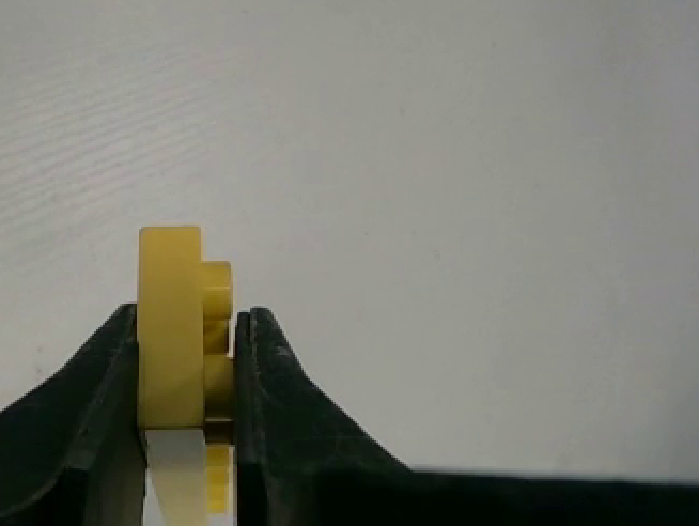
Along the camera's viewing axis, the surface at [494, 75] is 433 mm out.
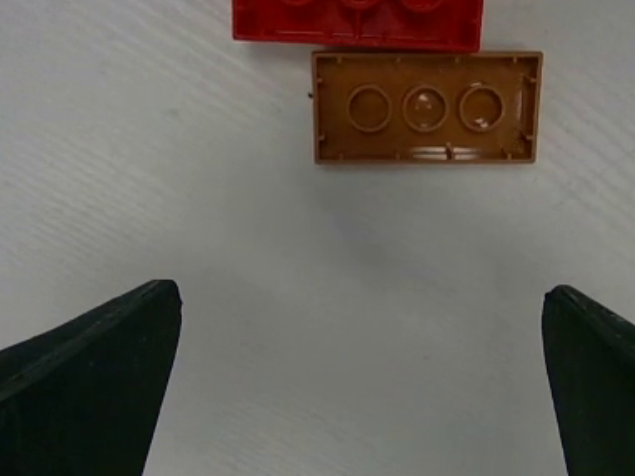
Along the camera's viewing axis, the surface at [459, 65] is 176 mm out.
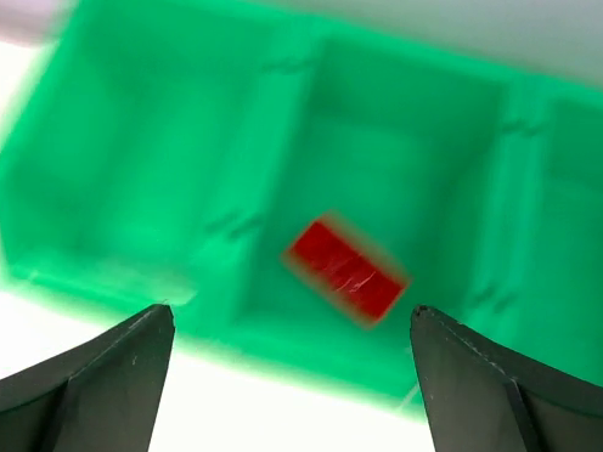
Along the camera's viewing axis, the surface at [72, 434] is 82 mm out.
